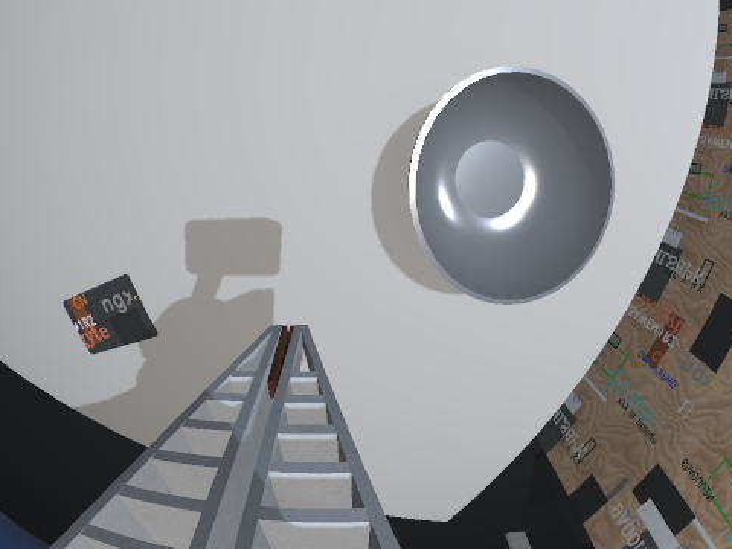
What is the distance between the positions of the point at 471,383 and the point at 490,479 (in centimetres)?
15.8

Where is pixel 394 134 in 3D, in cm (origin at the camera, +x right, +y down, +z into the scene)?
(1.8, -8.2, 19.5)

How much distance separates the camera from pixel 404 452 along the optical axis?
0.292 meters

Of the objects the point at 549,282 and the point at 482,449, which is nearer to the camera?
the point at 549,282

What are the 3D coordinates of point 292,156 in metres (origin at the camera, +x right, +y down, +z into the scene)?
(-0.043, -0.070, 0.195)

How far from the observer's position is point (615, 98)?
0.626 ft

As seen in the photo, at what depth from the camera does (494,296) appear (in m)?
0.183

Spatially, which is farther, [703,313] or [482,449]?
[703,313]

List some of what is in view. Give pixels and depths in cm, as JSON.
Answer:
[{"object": "card", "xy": [110, 316], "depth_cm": 22.1}, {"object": "bowl", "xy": [511, 185], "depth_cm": 20.7}]

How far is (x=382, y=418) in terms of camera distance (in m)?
0.273

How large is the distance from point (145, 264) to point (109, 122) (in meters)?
0.104

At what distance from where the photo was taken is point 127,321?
0.223 metres

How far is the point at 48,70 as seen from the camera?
14.7 cm

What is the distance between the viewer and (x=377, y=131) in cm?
19.3

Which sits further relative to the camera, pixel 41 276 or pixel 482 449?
pixel 482 449

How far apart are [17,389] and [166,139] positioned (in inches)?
70.54

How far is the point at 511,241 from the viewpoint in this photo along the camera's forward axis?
213 millimetres

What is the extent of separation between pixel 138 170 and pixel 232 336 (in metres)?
0.134
